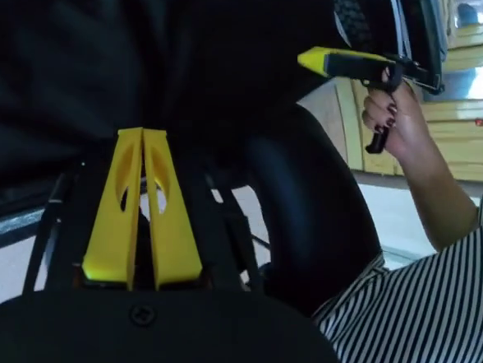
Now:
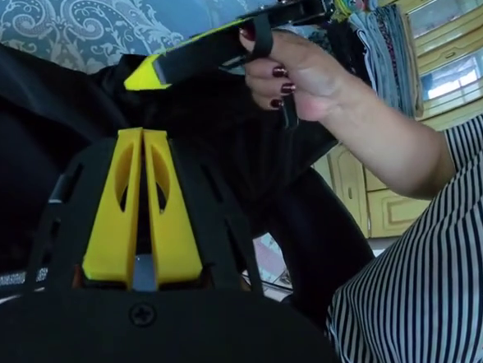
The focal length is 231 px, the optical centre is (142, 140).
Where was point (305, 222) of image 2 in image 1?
[285, 181]
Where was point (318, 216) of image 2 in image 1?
[303, 174]
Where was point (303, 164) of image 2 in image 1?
[283, 102]
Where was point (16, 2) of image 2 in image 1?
out of view
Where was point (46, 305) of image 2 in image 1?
on the gripper
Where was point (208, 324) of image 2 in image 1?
on the gripper
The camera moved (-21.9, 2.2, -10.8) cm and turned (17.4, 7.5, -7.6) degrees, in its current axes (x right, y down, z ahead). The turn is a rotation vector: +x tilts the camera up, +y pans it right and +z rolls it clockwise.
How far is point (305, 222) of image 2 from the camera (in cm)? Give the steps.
Match in image 1: (285, 181)
Lens distortion: too large to triangulate
Depth ≈ 50.3 cm
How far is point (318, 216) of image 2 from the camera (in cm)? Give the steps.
Match in image 1: (303, 174)
Lens distortion: too large to triangulate
Depth ≈ 48.7 cm
